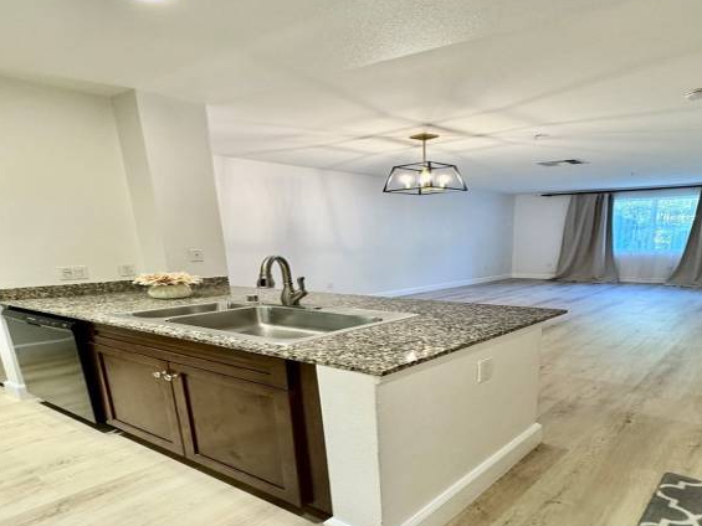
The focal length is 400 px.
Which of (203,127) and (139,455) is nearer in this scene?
(139,455)

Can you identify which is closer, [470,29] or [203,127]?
[470,29]

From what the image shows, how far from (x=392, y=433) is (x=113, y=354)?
63.6 inches

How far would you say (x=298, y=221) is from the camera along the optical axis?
585 centimetres

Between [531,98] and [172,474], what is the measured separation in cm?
327

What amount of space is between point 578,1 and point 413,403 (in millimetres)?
1741

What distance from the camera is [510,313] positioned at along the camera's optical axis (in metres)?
1.83

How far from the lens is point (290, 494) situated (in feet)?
4.97

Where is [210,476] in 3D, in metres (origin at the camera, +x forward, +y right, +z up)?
(1.90, -0.68, -1.03)

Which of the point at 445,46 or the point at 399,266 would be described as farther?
the point at 399,266

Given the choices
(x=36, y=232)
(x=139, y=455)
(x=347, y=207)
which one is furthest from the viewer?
(x=347, y=207)

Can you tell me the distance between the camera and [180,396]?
183 centimetres

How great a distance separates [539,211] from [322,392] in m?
10.2

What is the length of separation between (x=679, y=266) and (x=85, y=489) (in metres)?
10.2

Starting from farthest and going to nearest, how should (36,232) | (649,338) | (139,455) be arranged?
1. (649,338)
2. (36,232)
3. (139,455)

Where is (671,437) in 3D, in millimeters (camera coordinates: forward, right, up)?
(2174, 1764, -962)

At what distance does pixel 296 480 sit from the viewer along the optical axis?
58.3 inches

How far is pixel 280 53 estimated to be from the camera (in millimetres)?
2164

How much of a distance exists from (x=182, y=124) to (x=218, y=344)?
207 cm

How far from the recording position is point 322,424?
4.64ft

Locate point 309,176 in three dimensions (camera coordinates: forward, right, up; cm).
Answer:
(600, -61, 127)

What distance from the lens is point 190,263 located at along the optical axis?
3021 mm

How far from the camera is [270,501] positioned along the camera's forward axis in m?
1.70
